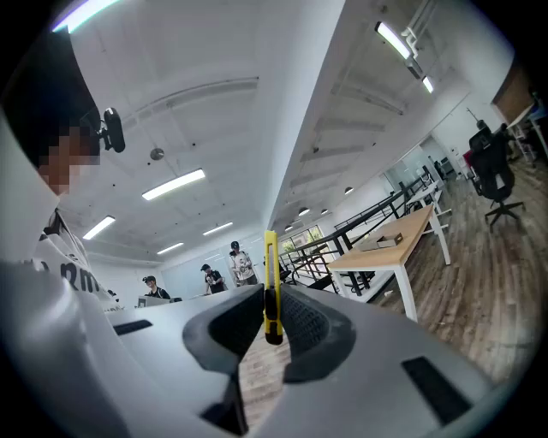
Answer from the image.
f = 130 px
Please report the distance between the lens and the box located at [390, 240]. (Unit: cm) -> 74cm
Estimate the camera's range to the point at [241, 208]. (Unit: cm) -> 583cm
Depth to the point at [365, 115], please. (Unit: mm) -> 2953mm
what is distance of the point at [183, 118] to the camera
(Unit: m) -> 1.59m
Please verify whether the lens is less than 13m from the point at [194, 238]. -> yes
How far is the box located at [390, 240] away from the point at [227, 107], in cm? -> 292cm
